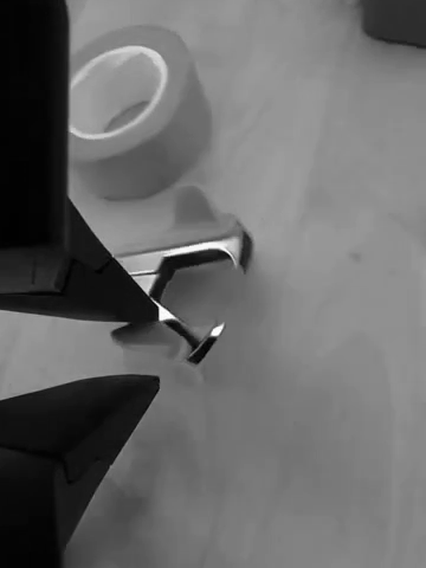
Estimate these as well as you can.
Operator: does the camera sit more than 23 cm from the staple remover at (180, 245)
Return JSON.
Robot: {"value": false}
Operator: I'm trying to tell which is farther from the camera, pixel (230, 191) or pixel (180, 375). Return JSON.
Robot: {"value": "pixel (230, 191)"}
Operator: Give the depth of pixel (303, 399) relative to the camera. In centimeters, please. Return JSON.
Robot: {"value_cm": 11.3}
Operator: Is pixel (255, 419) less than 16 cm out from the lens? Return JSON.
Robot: {"value": true}
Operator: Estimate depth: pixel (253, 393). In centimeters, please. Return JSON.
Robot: {"value_cm": 11.7}
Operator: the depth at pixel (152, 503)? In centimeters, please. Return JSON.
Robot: {"value_cm": 11.1}
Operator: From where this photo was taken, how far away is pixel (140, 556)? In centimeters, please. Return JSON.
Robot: {"value_cm": 10.7}
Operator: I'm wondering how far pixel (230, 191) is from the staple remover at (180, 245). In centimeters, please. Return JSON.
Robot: {"value_cm": 3.1}
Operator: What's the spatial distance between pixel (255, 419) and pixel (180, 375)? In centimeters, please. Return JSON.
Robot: {"value_cm": 2.8}
